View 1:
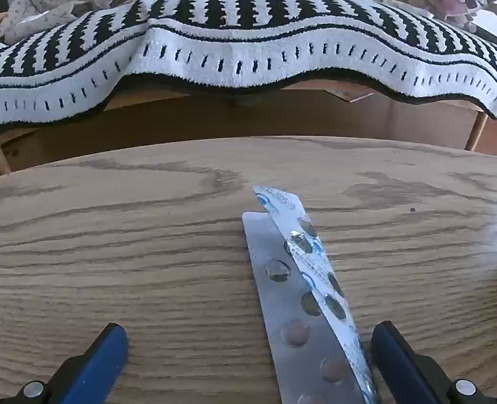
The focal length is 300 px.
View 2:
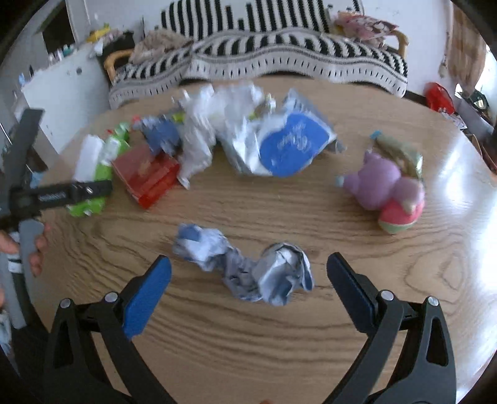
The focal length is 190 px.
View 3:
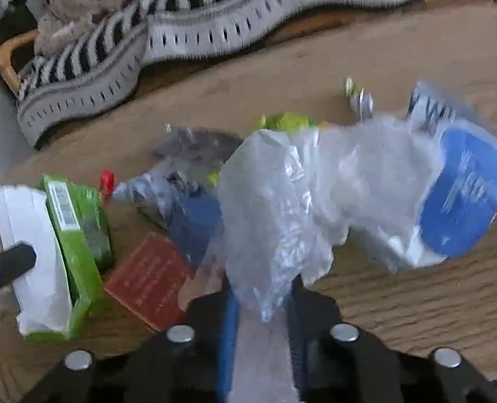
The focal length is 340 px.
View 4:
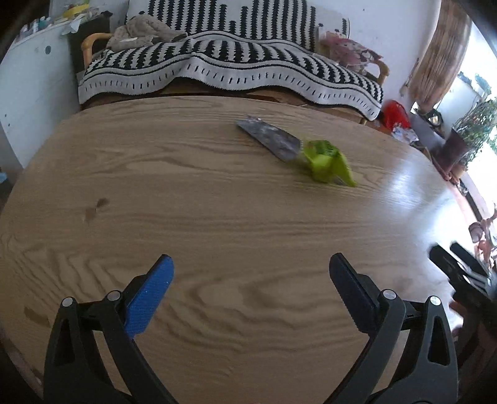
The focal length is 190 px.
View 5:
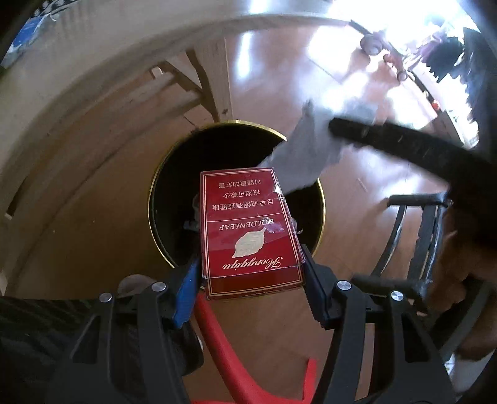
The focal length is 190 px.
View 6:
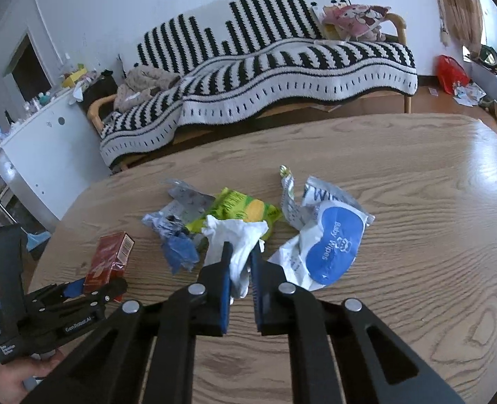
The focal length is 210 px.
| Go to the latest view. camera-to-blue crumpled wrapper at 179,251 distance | 200 mm |
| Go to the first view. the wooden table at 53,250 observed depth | 141 mm |
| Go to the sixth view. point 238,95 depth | 756 mm |
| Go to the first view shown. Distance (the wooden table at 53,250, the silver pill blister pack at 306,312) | 139 mm |
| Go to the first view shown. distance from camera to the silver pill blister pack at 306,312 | 118 mm |
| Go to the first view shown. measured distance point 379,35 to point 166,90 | 484 mm |
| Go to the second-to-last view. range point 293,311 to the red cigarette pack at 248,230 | 497 mm |
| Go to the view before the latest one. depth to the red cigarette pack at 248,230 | 114 mm |
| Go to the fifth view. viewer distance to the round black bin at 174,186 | 289 mm |
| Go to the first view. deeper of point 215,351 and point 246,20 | Point 246,20 |
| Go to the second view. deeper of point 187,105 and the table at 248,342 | Point 187,105 |
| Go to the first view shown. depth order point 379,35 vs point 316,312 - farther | Point 379,35 |
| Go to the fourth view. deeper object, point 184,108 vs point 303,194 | Point 184,108 |
